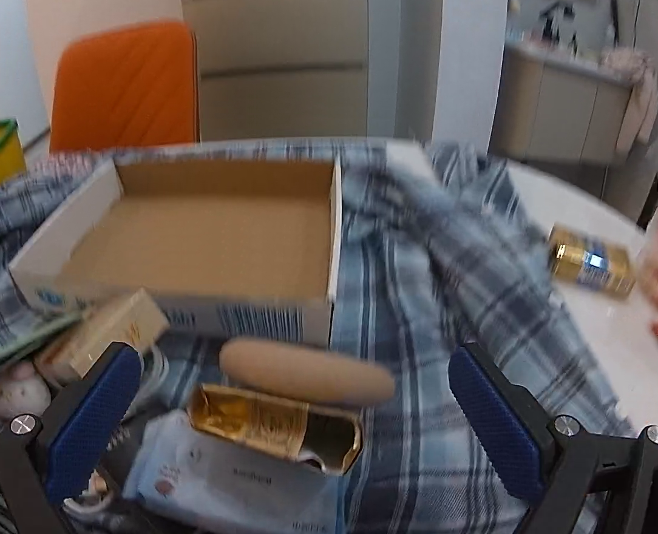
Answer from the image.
Operator: Pick the nearer of the gold pack seen at column 589, row 267 and the gold packet seen at column 277, row 429. Tell me briefly.
Robot: The gold packet is closest.
Operator: Tell me the distance from the camera to the wipes pack seen at column 235, row 488. Measure in inches. Tell me briefly.
Robot: Looks like 4.7 inches.
Operator: Give me the depth of the beige roll seen at column 304, row 371. Measure in inches. Tell me briefly.
Robot: That's 5.4 inches.
Operator: Along the optical axis, what's the offset from the spot at column 522, row 108 to the spot at column 387, row 67, in inches? Tell me briefly.
Robot: My estimate is 11.6 inches.
Operator: Ranking the spot at column 40, row 140 and the spot at column 497, row 17 by distance from the camera, which comes out farther? Tell me briefly.
Robot: The spot at column 40, row 140 is farther.
Operator: Which lies at a shorter distance from the camera: the spot at column 153, row 408 or the spot at column 361, row 81? Tell me briefly.
Robot: The spot at column 153, row 408.
Operator: Is the spot at column 144, row 452 more than 8 inches from where the picture was taken? Yes or no?
Robot: No.
